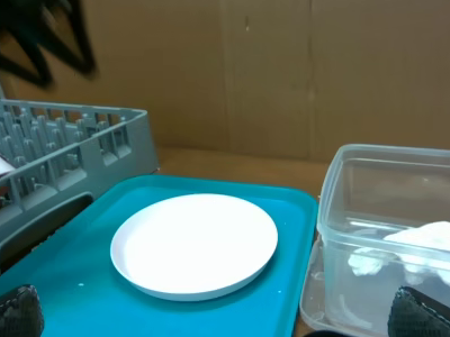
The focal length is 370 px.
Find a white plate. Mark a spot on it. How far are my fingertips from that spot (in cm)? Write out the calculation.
Where the fingertips would meet: at (213, 305), depth ≈ 9.5 cm
White plate: at (192, 246), depth ≈ 42.1 cm
Forward = object depth − fingertip depth = 42.1 − 9.5 = 32.6 cm
Right of the fingertips ≈ -2.4 cm
Down from the fingertips ≈ 5.2 cm
Total distance = √(forward² + right² + down²) = √(32.6² + (-2.4)² + 5.2²) = 33.1 cm
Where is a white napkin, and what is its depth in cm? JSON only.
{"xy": [440, 235], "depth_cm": 34.4}
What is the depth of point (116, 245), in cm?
41.7
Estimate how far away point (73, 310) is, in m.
0.350
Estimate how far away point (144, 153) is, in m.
0.616
